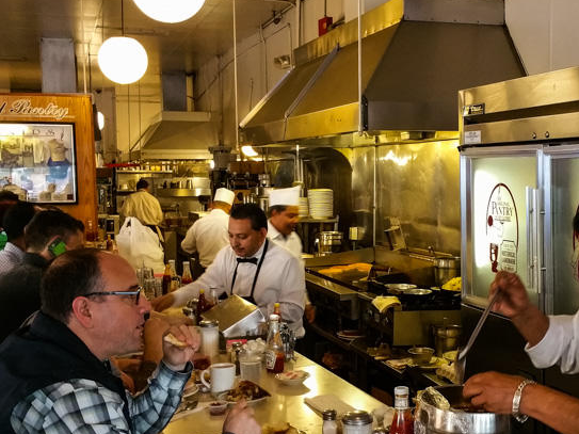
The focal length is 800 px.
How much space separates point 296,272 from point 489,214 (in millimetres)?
1606

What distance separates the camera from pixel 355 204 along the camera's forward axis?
8.07 m

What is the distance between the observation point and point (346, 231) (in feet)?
27.3

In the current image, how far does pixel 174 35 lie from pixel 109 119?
6.49m

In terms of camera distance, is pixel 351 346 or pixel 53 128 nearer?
pixel 351 346

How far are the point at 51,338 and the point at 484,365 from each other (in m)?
2.68

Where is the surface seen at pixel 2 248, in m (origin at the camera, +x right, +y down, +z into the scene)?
(-2.00, 0.23, 5.80)

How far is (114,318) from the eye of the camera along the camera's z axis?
7.69 feet

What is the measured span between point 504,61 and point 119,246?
4756 millimetres

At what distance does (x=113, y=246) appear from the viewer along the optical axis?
8.77 metres

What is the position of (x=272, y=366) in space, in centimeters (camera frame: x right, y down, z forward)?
(-8, 70, 372)

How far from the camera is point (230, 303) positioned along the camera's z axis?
4.51 metres

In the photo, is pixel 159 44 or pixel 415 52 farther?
pixel 159 44

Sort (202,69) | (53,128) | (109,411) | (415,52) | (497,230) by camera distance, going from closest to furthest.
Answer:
1. (109,411)
2. (497,230)
3. (415,52)
4. (53,128)
5. (202,69)

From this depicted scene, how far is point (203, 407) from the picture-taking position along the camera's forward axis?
323 cm

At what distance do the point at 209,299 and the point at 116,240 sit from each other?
11.9ft

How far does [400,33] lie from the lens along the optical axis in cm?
544

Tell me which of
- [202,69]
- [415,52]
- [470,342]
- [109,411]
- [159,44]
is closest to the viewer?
[109,411]

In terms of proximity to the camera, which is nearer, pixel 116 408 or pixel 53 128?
pixel 116 408

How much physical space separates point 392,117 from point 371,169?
278 cm

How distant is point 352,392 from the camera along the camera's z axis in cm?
337

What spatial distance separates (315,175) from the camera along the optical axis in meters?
9.25

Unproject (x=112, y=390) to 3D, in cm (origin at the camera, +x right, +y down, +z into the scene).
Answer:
(-48, 48, 222)
